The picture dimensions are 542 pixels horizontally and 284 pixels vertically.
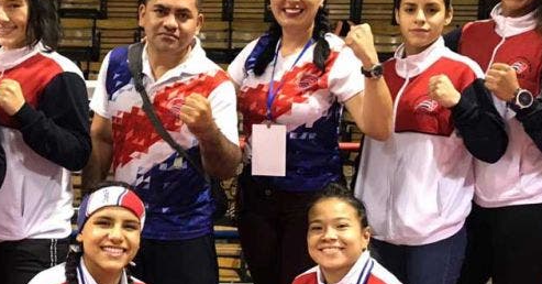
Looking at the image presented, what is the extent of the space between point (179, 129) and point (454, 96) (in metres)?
0.69

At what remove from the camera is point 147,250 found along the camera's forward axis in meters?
2.07

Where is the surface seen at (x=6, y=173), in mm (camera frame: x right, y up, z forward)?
(-672, -78, 1940)

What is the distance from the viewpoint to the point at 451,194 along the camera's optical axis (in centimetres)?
215

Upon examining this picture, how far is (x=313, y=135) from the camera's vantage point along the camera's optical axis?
7.04 ft

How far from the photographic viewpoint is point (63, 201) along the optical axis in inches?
82.6

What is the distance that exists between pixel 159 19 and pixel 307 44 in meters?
0.42

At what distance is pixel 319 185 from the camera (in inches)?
85.5

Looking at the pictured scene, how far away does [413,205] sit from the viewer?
6.99ft

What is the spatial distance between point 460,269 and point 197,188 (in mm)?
765

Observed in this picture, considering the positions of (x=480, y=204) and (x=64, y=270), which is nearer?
(x=64, y=270)

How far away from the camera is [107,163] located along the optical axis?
7.09 ft

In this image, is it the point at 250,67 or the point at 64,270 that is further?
the point at 250,67

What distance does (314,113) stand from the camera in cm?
211

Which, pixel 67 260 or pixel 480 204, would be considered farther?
pixel 480 204

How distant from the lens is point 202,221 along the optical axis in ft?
6.85

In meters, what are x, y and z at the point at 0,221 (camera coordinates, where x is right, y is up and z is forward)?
(-0.71, -0.21, 2.00)

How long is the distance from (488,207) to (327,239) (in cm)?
51

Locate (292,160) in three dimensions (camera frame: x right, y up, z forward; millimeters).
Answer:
(58, -50, 2147)

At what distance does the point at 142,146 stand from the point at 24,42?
0.41 meters

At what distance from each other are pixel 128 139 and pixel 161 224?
0.24 m
